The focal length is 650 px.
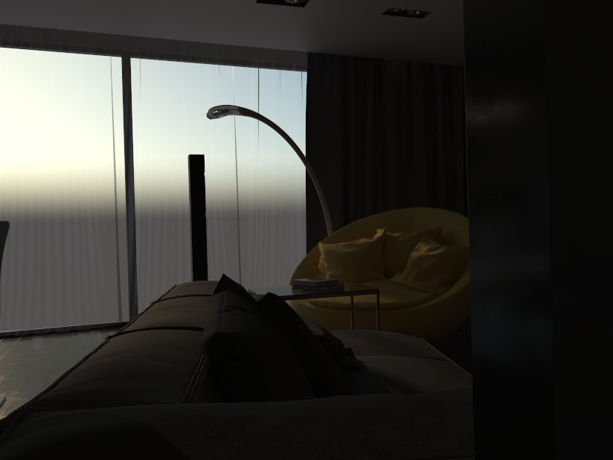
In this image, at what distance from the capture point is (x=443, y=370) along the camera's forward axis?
2.15 meters

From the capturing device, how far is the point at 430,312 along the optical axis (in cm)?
416

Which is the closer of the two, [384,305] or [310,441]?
[310,441]

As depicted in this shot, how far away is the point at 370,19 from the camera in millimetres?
5153

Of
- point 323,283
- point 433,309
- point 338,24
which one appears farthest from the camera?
point 338,24

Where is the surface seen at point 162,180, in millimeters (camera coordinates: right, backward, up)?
(-1304, -6207, 455)

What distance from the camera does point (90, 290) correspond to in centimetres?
608

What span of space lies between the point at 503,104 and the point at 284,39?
18.3 ft

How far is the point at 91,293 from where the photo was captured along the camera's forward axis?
608cm

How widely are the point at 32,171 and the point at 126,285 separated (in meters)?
1.25

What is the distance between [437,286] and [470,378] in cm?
228

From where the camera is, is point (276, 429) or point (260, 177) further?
point (260, 177)

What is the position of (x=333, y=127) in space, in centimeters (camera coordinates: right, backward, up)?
(27, -640, 100)

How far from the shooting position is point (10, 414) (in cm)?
103

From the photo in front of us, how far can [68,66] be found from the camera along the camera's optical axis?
6.01 m

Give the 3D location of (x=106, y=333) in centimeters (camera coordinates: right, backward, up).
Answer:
(-169, -586, -88)

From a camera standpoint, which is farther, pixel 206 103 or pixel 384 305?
pixel 206 103

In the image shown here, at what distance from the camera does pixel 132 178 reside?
6147 millimetres

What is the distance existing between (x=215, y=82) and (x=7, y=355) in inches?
117

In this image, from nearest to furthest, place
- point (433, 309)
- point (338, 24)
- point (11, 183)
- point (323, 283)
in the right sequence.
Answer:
1. point (323, 283)
2. point (433, 309)
3. point (338, 24)
4. point (11, 183)

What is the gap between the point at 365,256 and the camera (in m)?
4.84

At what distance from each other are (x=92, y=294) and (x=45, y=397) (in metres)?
5.25

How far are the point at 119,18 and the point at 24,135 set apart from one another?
54.7 inches
